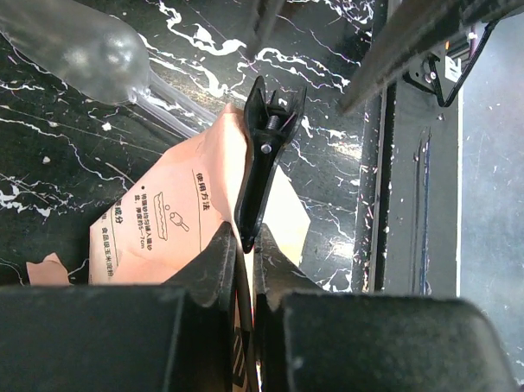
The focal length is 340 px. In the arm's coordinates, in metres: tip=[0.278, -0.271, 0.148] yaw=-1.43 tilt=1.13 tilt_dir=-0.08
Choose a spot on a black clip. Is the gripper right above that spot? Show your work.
Black clip: pixel (265, 151)
Where the gripper would land: (173, 244)
Error right in the image ≈ -0.001 m
Error up in the image ≈ 0.030 m
Image right, in the arm's axes = (cos(yaw), sin(yaw)) = (cos(-1.43), sin(-1.43)) = (0.140, -0.990)
Image up, in the arm's axes = (-sin(yaw), cos(yaw)) = (0.990, 0.140)
Move = error right · image right + error up · image up = -0.001 · (0.140, -0.990) + 0.030 · (0.990, 0.140) = (0.030, 0.005) m
New position = tip + move = (0.278, -0.271) + (0.030, 0.005) = (0.308, -0.266) m
Length of the move = √(0.030² + 0.005²) = 0.030 m
Lined up (within 0.02 m)? 0.030 ≥ 0.02, so no
